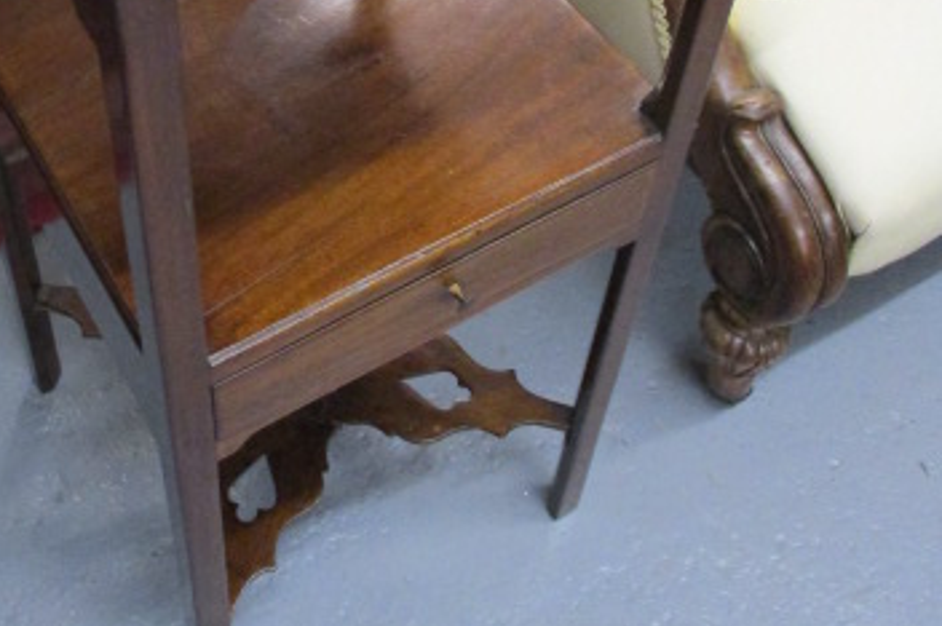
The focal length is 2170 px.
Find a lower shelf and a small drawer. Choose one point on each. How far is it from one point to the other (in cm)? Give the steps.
Lower shelf: pixel (349, 151), depth ≈ 140.6 cm
Small drawer: pixel (421, 306), depth ≈ 138.1 cm
Gap in the image plane ≈ 10.7 cm
Depth gap = 140.6 - 138.1 = 2.5 cm
Straight-line distance = sqrt(gap in the image plane^2 + depth gap^2) = sqrt(10.7^2 + 2.5^2) = 11.0 cm
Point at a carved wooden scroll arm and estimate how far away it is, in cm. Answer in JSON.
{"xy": [756, 145], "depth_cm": 165.4}
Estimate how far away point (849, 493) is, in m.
1.802
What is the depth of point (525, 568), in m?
1.749
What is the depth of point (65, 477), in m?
1.814
